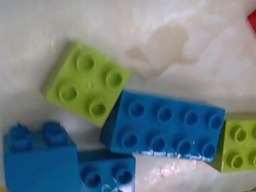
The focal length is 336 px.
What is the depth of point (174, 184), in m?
0.21
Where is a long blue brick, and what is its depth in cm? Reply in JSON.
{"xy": [163, 126], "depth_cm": 17.7}
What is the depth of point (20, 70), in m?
0.17
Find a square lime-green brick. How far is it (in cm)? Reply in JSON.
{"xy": [85, 81], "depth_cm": 15.8}
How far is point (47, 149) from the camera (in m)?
0.14
